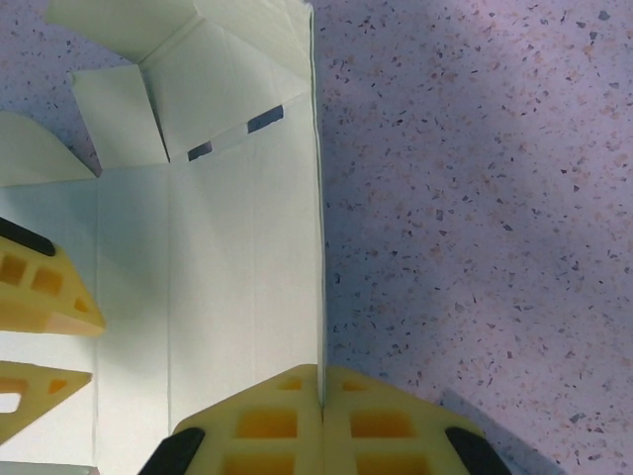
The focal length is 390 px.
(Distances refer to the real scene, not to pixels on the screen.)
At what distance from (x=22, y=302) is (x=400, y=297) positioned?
143mm

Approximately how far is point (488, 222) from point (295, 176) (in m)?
0.083

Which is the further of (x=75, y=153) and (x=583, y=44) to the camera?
(x=75, y=153)

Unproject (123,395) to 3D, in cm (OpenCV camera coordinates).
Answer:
(-9.3, 7.4, 18.4)

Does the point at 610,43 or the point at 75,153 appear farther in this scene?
the point at 75,153

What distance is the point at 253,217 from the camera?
16.8cm

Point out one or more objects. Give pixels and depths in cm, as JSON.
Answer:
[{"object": "card", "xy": [218, 277], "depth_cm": 17.4}]

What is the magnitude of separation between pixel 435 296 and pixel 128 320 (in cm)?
14.4

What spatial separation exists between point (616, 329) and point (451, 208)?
8.1cm

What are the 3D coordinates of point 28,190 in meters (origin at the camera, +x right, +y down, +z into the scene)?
(-0.150, -0.026, 0.199)

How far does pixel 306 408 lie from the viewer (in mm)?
71

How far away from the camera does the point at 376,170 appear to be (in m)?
0.172

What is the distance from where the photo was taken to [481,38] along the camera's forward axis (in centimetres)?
16.7

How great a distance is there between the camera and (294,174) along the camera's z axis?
0.520ft

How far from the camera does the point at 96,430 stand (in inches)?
7.32

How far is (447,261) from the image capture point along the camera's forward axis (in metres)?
0.165

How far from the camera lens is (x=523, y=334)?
159 mm

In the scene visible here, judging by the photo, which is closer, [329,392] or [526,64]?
[329,392]
